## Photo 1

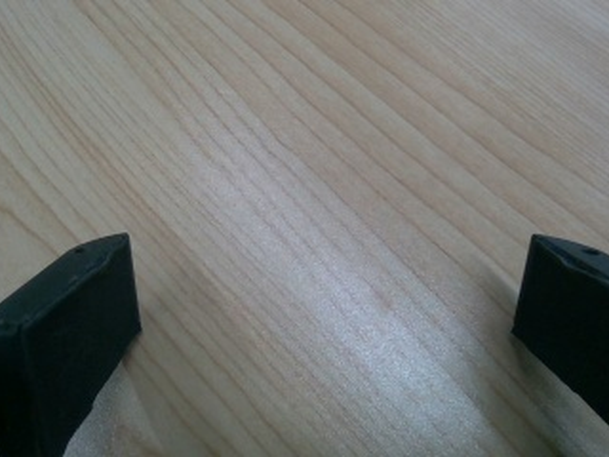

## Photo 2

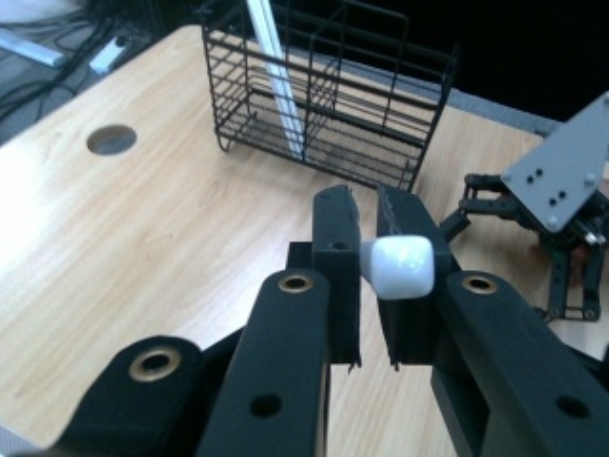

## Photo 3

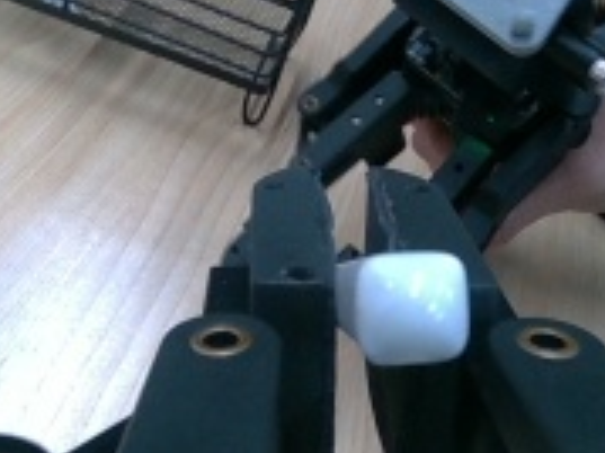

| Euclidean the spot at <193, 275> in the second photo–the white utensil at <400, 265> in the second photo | 29.5 cm |
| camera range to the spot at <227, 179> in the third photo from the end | 11.6 cm |
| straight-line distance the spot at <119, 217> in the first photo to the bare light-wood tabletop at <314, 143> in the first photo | 5.9 cm |
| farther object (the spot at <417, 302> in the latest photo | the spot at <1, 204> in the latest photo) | The spot at <1, 204> in the latest photo |
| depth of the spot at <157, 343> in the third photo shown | 28.4 cm |
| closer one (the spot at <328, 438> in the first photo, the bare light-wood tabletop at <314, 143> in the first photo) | The spot at <328, 438> in the first photo |
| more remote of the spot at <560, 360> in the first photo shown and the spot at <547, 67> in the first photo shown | The spot at <547, 67> in the first photo shown |
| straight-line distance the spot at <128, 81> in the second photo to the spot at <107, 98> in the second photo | 3.9 cm |
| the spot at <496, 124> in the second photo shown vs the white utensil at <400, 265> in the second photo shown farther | The spot at <496, 124> in the second photo shown |
